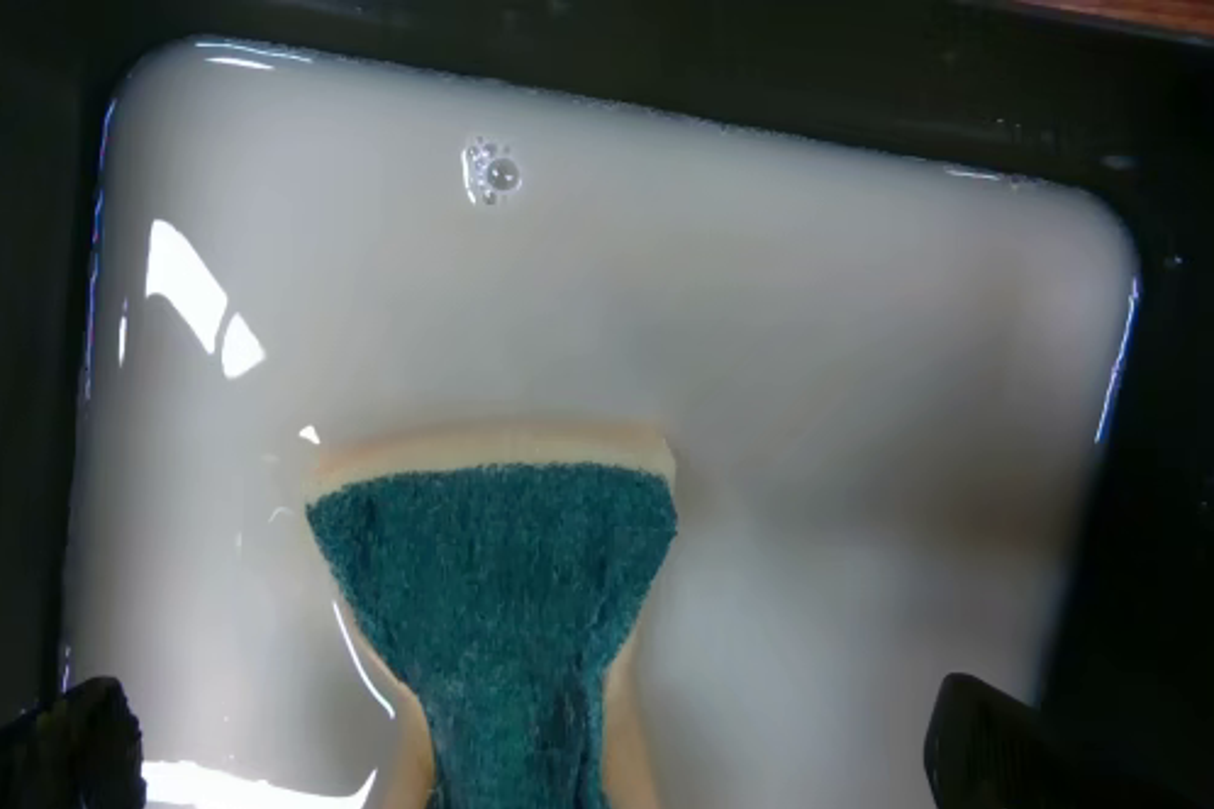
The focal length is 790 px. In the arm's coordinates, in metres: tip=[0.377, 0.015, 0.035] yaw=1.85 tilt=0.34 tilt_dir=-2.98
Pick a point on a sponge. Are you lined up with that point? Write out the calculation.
Sponge: at (493, 527)
Spot straight below the gripper: (524, 670)
Offset right in the picture ~ -0.004 m
Offset up in the picture ~ 0.020 m
Picture right, in the arm's axes = (cos(yaw), sin(yaw)) = (cos(1.85), sin(1.85)) = (-0.276, 0.961)
Picture up, in the arm's axes = (-sin(yaw), cos(yaw)) = (-0.961, -0.276)
Move = offset right * picture right + offset up * picture up = -0.004 * (-0.276, 0.961) + 0.020 * (-0.961, -0.276) = (-0.018, -0.009) m
New position = tip + move = (0.377, 0.015) + (-0.018, -0.009) = (0.359, 0.006) m
Length of the move = sqrt((-0.018)**2 + (-0.009)**2) = 0.02012 m
Lined up (within 0.02 m)? 0.02012 >= 0.02, so no
